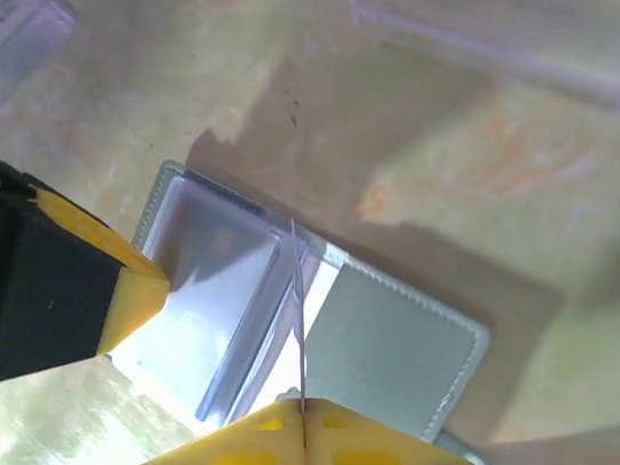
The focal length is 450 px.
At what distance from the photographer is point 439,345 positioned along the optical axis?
15.6 centimetres

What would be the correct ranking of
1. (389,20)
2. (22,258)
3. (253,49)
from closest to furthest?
(22,258) < (389,20) < (253,49)

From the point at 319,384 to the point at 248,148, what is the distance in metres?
0.105

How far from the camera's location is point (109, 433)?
225 mm

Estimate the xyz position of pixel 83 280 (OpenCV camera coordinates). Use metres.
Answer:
(-0.076, 0.016, 0.147)

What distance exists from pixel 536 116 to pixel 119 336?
168 millimetres

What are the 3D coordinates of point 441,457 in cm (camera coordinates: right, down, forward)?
(2.0, 3.4, 6.6)

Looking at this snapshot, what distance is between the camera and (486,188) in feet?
0.525

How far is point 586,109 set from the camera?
0.149 meters

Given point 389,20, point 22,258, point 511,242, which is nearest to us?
point 22,258

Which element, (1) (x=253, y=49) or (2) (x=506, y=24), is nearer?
(2) (x=506, y=24)

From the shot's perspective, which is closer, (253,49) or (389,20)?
(389,20)

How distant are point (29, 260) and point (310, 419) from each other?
0.355 feet

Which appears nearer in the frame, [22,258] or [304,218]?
[22,258]

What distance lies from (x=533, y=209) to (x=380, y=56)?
82 mm

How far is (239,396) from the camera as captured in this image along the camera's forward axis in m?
0.185

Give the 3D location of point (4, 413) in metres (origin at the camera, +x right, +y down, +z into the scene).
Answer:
(-0.186, 0.110, 0.259)

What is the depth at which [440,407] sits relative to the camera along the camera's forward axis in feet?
0.507

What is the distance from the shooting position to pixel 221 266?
188mm

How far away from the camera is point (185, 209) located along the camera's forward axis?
0.195 metres

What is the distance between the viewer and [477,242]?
16.0 cm

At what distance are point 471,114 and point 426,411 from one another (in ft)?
0.351

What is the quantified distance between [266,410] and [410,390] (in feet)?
0.296
